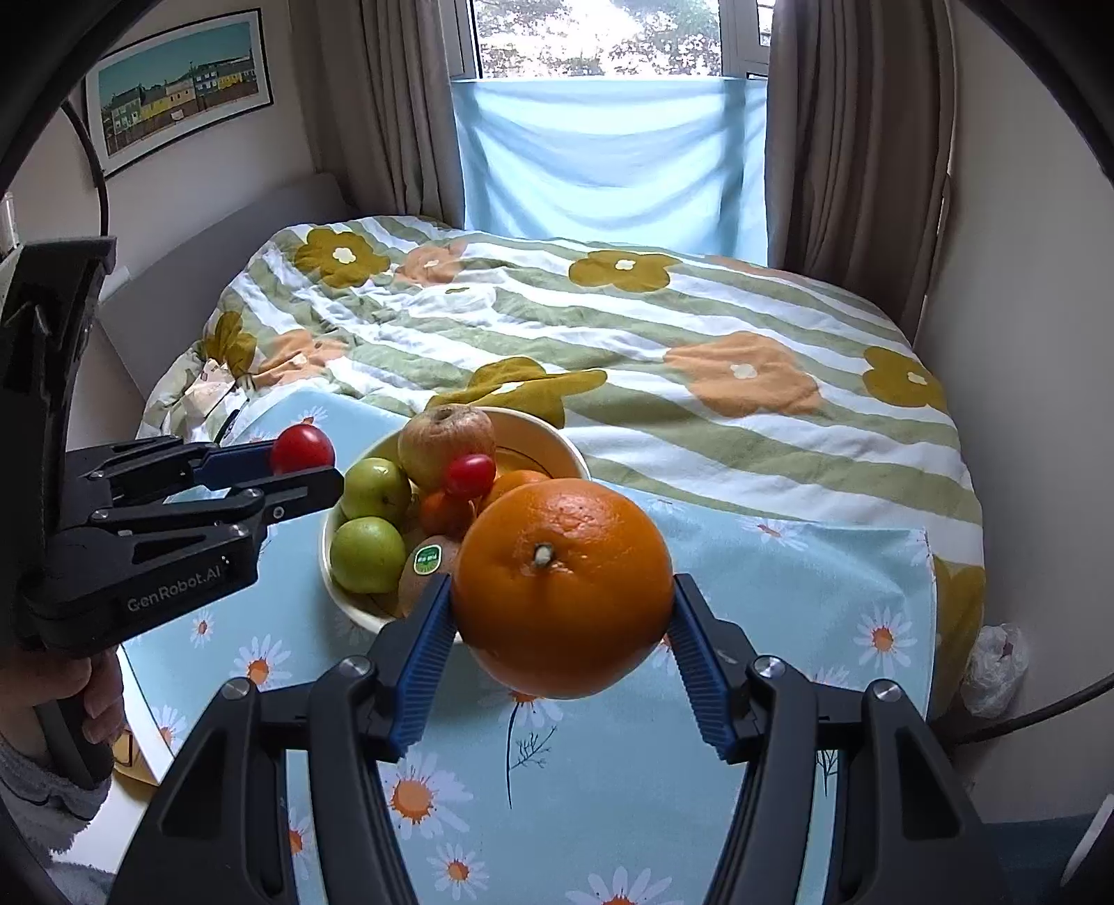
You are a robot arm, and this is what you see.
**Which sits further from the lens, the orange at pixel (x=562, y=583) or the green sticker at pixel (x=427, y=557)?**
The green sticker is deeper.

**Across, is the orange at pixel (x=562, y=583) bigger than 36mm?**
Yes.

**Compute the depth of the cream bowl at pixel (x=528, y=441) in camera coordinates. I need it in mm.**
I'd estimate 338mm.

